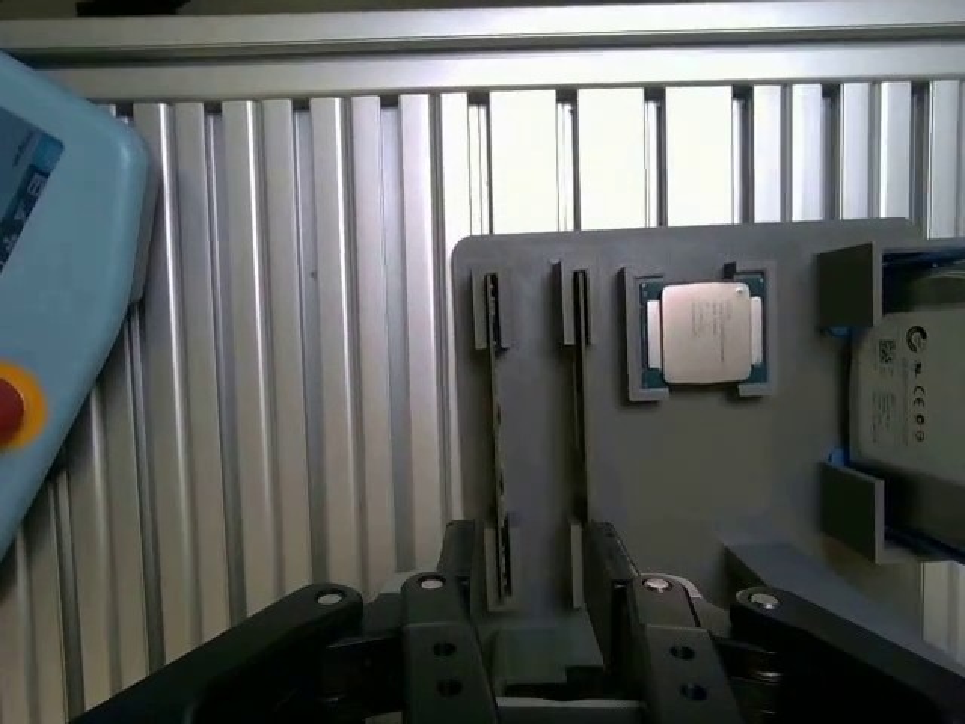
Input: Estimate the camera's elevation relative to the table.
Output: The camera is 27.4 centimeters above the table.
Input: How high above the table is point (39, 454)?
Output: Point (39, 454) is 3.5 centimeters above the table.
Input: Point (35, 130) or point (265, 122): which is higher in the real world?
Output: Of point (35, 130) and point (265, 122), point (35, 130) is higher.
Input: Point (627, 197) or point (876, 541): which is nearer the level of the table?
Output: The one that's lower is point (627, 197).
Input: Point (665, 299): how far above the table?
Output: Point (665, 299) is 2.2 centimeters above the table.
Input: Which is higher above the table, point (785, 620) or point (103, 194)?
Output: The one that's higher is point (785, 620).
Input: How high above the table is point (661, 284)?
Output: Point (661, 284) is 2.0 centimeters above the table.
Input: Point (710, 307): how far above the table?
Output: Point (710, 307) is 2.3 centimeters above the table.
